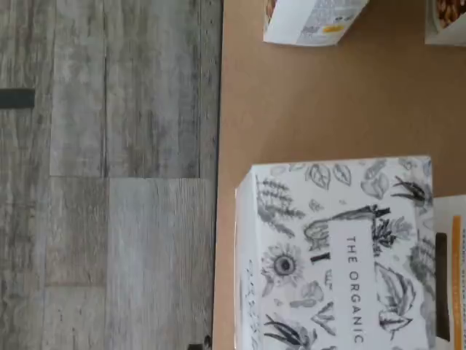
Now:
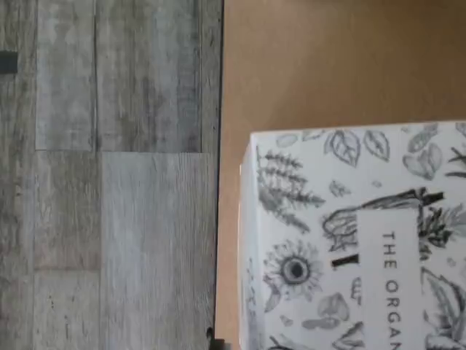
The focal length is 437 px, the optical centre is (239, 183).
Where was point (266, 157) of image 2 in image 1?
[263, 182]
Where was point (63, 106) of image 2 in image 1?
[75, 137]
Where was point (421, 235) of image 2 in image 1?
[374, 238]
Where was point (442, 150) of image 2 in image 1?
[388, 178]
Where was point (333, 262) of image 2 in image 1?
[312, 259]
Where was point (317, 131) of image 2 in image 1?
[300, 164]
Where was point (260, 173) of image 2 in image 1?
[258, 194]
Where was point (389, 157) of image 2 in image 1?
[351, 183]
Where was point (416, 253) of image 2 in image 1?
[371, 251]
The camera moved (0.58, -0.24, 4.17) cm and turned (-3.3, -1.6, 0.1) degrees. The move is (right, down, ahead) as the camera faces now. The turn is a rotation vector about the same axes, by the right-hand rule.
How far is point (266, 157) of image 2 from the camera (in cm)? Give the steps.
Match in image 1: (263, 182)
Lens distortion: small
Without the rotation = (263, 182) rotated by (3.3, 1.6, -0.1) degrees = (275, 157)
Shift in x = 275 − 266 = 9 px, too small to triangulate
Estimated depth ≈ 11.2 cm
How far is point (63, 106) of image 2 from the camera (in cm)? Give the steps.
Match in image 1: (75, 137)
Lens distortion: small
Without the rotation = (75, 137) rotated by (3.3, 1.6, -0.1) degrees = (87, 112)
Shift in x = 87 − 63 = 24 px
Pixels from centre = 87 − 239 = -152 px
Depth = (focal length × move right − pixels from centre × move ahead) / shift = (437 × 0.58 − (-152) × 4.17) / 24 = (253.46 − (-633.84)) / 24 = 887.3 / 24 = 37.0 cm
